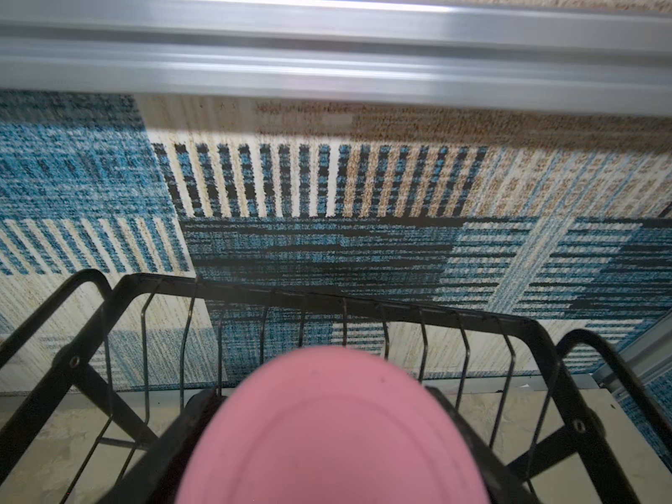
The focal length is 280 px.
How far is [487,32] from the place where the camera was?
0.114 m

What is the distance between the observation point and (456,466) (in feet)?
0.207

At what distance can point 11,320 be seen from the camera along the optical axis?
0.942 feet

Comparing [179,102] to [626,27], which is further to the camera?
[179,102]

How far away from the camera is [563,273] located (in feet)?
1.054

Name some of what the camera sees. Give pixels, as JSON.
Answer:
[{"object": "pink cup", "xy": [333, 431]}]

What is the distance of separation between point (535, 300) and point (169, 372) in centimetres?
47.0

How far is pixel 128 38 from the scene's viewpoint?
10.3 centimetres

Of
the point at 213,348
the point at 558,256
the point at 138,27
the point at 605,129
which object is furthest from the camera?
the point at 213,348

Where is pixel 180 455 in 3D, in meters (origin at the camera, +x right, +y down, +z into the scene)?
(-0.040, 0.049, 0.071)

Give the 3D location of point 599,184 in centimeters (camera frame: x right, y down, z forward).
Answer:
(22.2, -5.3, 25.5)

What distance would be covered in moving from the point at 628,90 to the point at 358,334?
0.299 m

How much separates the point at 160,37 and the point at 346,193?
0.155 m

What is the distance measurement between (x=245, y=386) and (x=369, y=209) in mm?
200

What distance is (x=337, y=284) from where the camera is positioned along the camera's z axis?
11.94 inches

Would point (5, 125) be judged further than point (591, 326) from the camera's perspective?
No

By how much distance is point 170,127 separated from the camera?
18.8 cm

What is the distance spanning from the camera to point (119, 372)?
1.191 ft
